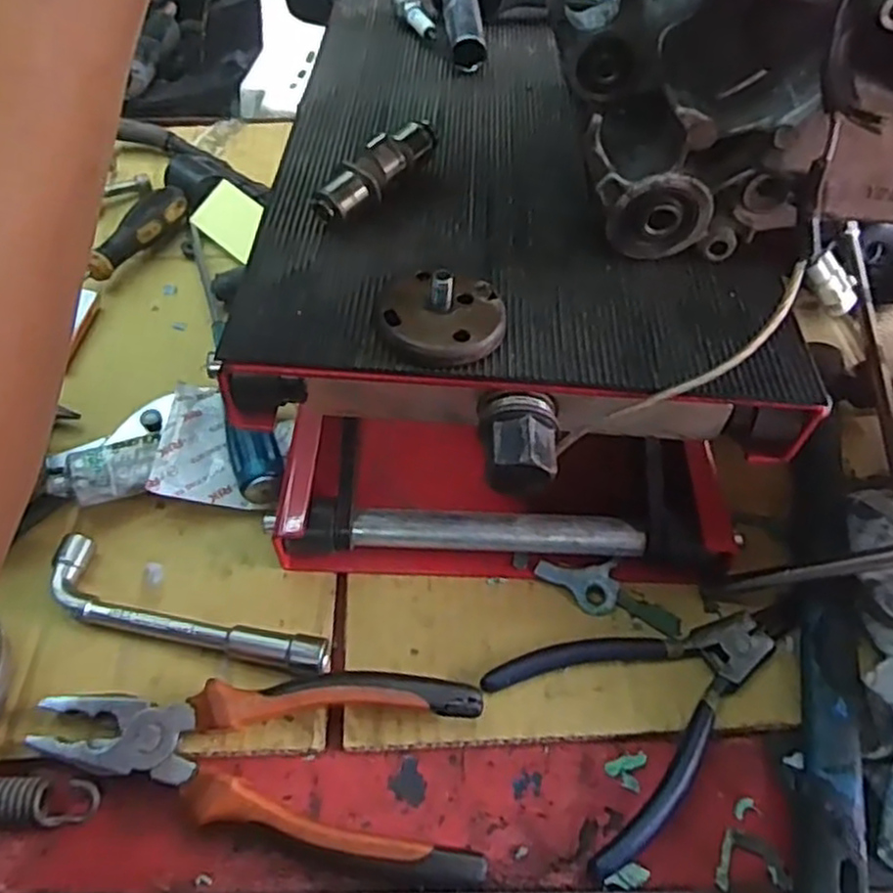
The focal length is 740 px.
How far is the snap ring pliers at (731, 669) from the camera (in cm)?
34.2
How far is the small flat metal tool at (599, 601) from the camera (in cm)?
37.5
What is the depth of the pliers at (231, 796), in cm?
32.2
